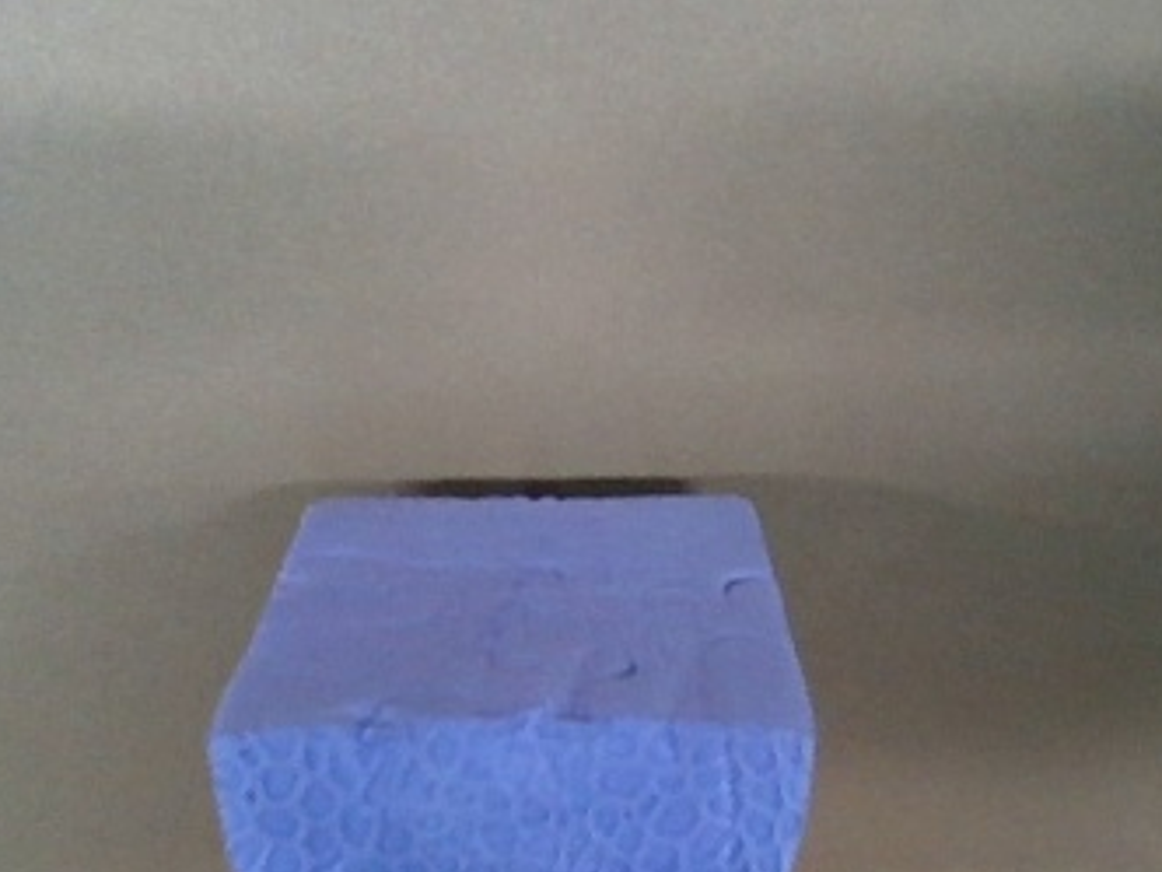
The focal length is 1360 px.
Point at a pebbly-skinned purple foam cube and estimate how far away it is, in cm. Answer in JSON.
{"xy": [512, 726], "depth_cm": 12.8}
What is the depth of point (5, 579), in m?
0.20
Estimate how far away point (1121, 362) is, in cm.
19.5
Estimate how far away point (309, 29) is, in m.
0.17
